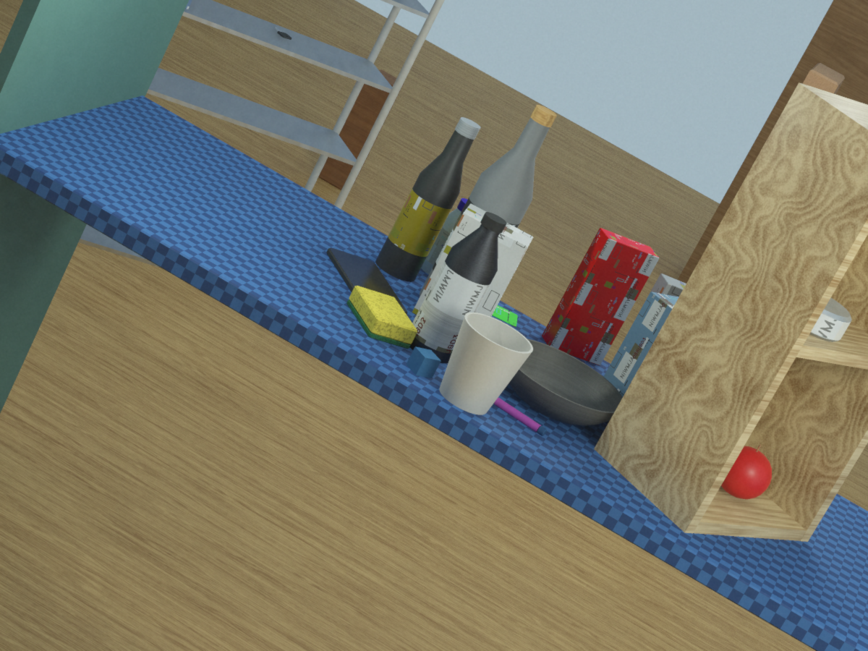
Checking: how far is the cube at x=423, y=362 from the sponge at x=382, y=317? Report lengths in centimetres. Number only.
=> 9
Find the depth of the surface at x=523, y=578. Report lengths in centimetres. Number only.
=> 385
How far is the sponge at x=382, y=317 from where the picture was taken? Report lengths in centimetres. Number only.
=> 271
Between the bottle at x=427, y=207 and the box at x=600, y=296, what's the distance? Report lengths in centimetres. Number only.
=> 27
Give me the range from the camera to the bottle at x=427, y=207. Report lengths in centimetres. Number only.
=> 294
Work out how far the box at x=600, y=296 is from the camera's viewpoint. Report lengths in centimetres. Number only.
=> 299
Looking at this photo, what's the depth of the cube at x=423, y=362? Report lengths in centimetres. Number only.
=> 266
